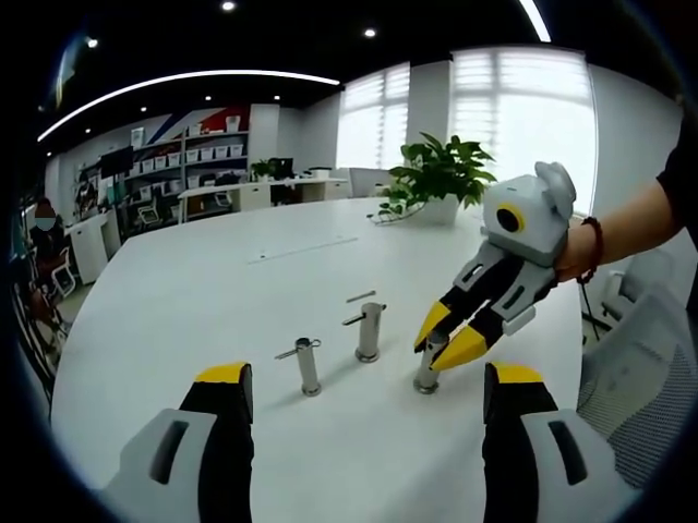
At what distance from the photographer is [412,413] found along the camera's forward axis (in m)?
0.171

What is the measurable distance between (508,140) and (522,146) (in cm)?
18.0

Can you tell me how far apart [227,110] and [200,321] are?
578.0 centimetres

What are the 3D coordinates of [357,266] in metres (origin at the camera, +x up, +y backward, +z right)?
(-0.002, -0.452, -0.012)

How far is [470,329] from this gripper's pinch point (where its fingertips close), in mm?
94

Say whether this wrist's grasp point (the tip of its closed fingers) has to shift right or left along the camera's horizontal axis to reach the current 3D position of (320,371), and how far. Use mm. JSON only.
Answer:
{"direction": "left", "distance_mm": 47}

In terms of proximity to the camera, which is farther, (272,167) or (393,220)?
(272,167)

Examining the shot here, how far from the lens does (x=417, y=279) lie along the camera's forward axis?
416 mm

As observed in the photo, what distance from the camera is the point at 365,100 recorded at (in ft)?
11.170

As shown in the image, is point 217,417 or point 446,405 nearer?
point 217,417

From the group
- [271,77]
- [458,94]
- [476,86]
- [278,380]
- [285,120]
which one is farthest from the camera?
[285,120]

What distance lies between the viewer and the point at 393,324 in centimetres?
29.3

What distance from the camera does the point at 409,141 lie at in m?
2.827

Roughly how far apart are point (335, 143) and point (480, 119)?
306.1 centimetres

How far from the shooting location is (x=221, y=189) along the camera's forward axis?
103.38 inches

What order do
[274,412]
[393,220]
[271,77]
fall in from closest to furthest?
[274,412]
[393,220]
[271,77]

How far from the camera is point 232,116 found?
3.799 meters

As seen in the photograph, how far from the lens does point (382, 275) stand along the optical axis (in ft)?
1.399

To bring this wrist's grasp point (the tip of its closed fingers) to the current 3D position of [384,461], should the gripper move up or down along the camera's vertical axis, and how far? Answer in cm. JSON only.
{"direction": "down", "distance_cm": 9.1}

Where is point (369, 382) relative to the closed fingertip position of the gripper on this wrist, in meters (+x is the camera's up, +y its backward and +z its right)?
(-0.056, -0.089, 0.002)

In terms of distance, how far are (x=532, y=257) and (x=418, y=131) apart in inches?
124.60

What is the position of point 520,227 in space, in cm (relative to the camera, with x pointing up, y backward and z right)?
(3.0, -14.8, 12.2)

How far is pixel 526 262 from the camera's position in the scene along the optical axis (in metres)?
0.168

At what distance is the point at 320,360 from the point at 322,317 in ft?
0.252

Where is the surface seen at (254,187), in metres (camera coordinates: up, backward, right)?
(0.998, -2.624, -1.398)

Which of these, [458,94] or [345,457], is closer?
[345,457]

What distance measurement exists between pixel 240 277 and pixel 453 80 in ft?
10.619
